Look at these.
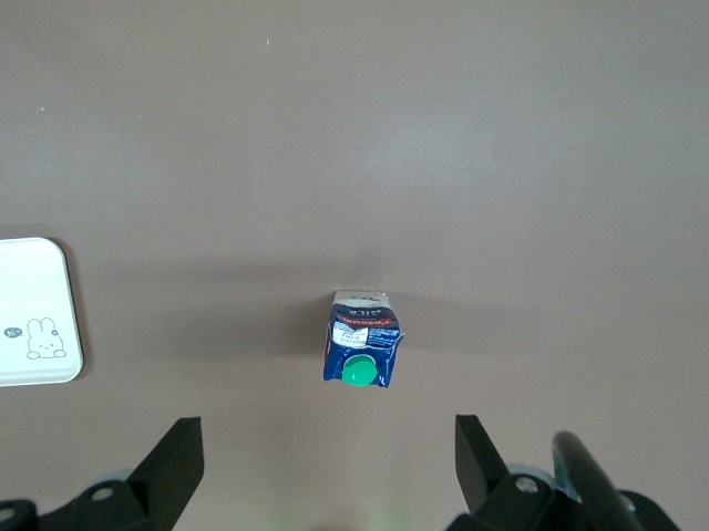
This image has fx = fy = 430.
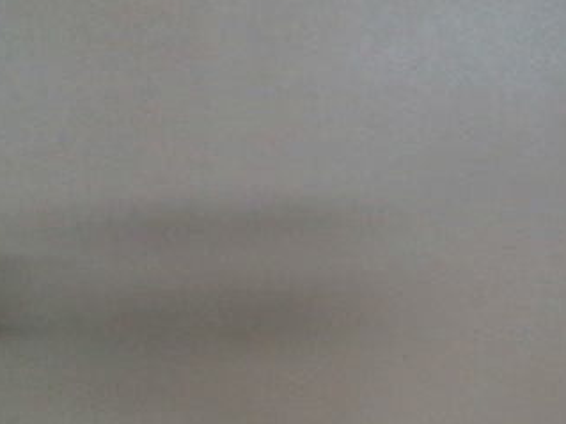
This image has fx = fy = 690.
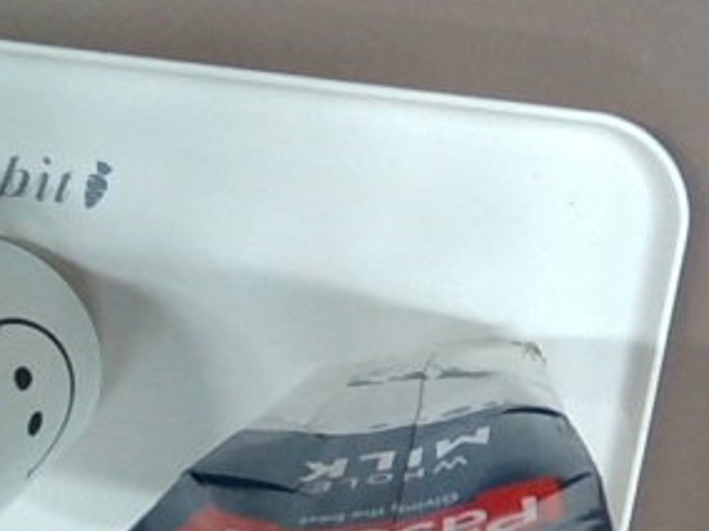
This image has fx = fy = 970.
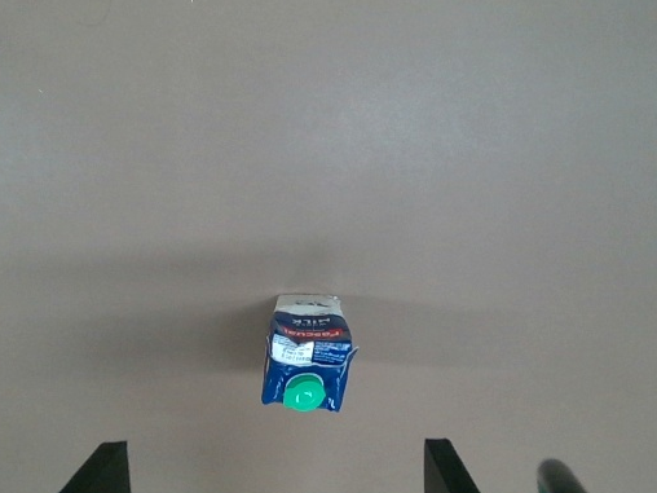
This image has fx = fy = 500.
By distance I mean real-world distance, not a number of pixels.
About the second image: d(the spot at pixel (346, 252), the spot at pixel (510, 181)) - 6.4 inches.
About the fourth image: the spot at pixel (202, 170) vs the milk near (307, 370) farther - The spot at pixel (202, 170).
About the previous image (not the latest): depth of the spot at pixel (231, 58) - 12.5 inches.
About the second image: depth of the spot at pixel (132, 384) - 26.8 inches.
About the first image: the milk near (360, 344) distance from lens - 16.6 inches.
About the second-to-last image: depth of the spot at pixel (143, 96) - 12.6 inches.
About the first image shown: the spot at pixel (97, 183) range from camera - 23.7 inches.
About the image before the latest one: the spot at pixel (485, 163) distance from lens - 12.1 inches.
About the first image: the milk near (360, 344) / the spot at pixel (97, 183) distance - 18.0 inches.
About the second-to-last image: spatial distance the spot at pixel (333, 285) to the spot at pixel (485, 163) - 2.6 inches.
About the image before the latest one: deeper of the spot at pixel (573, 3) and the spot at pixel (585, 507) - The spot at pixel (573, 3).
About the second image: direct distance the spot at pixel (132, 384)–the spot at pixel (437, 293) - 12.0 inches.
